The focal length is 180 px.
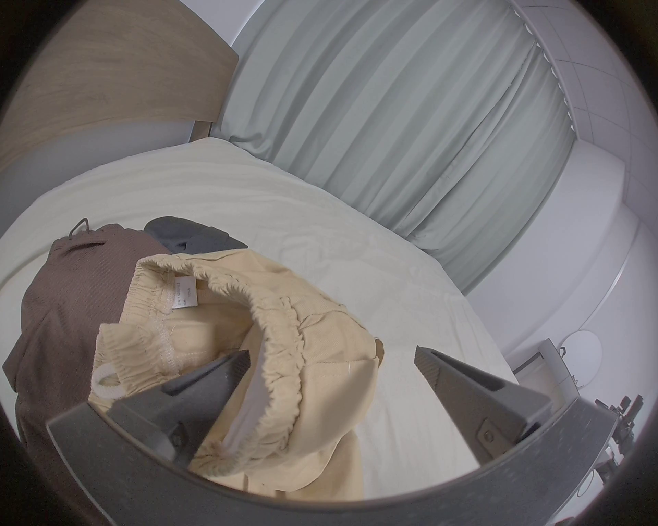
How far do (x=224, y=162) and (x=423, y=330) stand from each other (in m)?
0.85

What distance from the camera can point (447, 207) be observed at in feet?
3.85

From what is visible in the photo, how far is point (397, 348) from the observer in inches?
12.72

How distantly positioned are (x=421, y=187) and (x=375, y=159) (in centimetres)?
40.9

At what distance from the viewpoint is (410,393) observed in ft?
0.83

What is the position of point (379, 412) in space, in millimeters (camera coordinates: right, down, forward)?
(72, 214, 203)

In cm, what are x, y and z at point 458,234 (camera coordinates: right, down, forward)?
(109.9, -24.6, 129.4)

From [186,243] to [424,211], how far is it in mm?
1356

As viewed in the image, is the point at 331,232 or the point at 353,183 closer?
the point at 331,232

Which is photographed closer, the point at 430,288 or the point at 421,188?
the point at 430,288

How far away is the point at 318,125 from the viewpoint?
83.8cm

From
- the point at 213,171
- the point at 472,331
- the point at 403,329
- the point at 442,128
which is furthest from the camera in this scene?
the point at 442,128

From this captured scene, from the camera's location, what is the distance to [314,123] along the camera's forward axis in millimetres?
827

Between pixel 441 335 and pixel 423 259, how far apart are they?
0.82 metres

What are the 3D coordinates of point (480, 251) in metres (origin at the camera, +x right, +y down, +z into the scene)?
(1.502, -0.121, 1.429)

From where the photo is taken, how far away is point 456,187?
1.08 metres

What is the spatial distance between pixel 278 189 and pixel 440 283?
37.91 inches

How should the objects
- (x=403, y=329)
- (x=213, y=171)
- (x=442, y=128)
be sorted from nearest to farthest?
(x=403, y=329), (x=213, y=171), (x=442, y=128)

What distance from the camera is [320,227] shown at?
1.843 ft

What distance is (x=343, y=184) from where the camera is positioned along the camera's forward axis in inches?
41.51

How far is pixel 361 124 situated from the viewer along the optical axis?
0.84 metres

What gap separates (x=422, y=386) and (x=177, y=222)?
49.7cm

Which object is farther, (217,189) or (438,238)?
(438,238)
